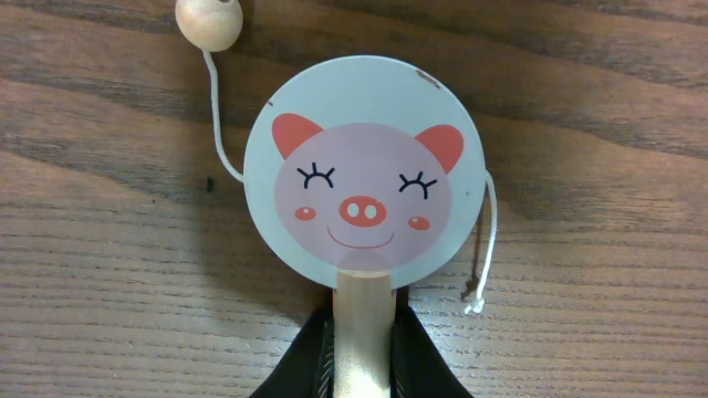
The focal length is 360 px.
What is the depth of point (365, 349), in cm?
8.2
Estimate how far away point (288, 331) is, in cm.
9.8
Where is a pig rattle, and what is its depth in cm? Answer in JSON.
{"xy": [365, 178], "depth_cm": 7.6}
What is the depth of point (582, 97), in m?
0.081
